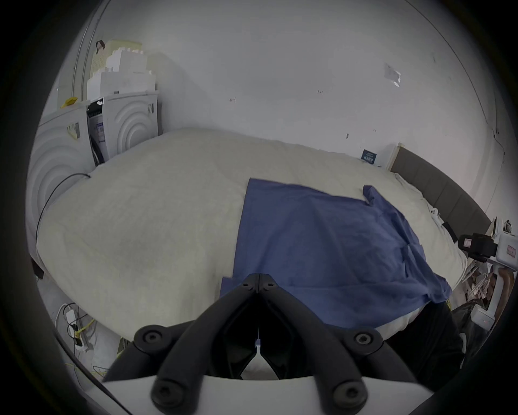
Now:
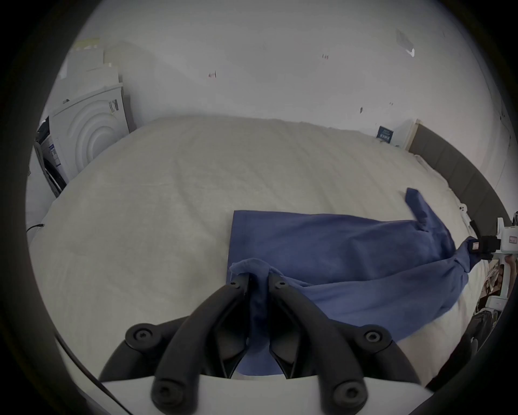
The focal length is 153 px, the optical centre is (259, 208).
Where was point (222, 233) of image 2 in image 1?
[243, 185]
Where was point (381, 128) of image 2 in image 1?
[365, 151]
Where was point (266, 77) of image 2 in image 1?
[272, 106]
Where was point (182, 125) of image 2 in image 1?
[207, 135]
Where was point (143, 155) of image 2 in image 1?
[185, 149]
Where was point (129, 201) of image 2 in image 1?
[185, 169]
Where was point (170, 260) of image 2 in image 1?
[216, 191]
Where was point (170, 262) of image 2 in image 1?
[216, 192]
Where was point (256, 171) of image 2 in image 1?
[261, 166]
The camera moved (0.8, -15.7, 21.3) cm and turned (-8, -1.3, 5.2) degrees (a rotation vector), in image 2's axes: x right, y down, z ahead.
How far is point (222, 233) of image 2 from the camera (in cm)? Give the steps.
In image 1: (243, 185)
Lens distortion: small
With the camera's turn undone = (243, 185) rotated by (8, 1.3, -5.2) degrees = (243, 164)
Disparity in y = 164 − 233 = -69 px
Pixels from centre = 164 − 208 = -44 px
Depth = (focal length × move down − pixels from centre × move ahead) ÷ disparity = (153 × (-15.7) − (-44) × 21.3) ÷ (-69) = (-2402.1 − (-937.2)) ÷ (-69) = -1464.9 ÷ (-69) = 21.2 cm
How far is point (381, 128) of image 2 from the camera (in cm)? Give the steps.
In image 1: (365, 151)
Lens distortion: too large to triangulate
Depth ≈ 83.5 cm
